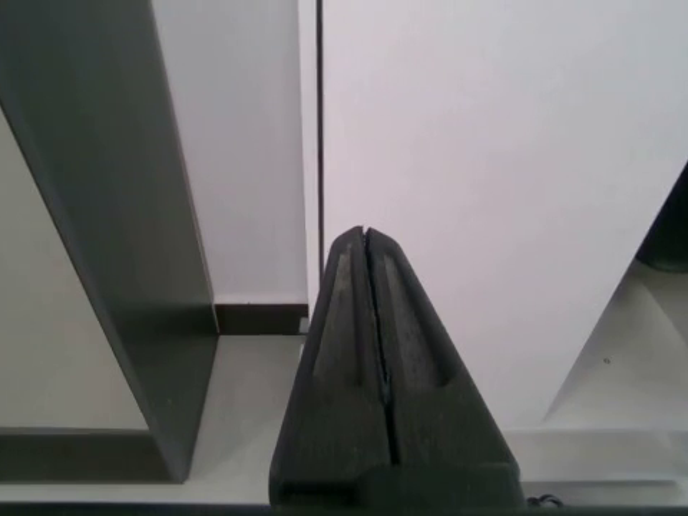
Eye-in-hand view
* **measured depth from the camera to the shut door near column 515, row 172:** 0.288 m
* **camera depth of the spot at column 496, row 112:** 0.261 m
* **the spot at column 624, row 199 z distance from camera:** 0.306 m
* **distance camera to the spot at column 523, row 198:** 0.300 m
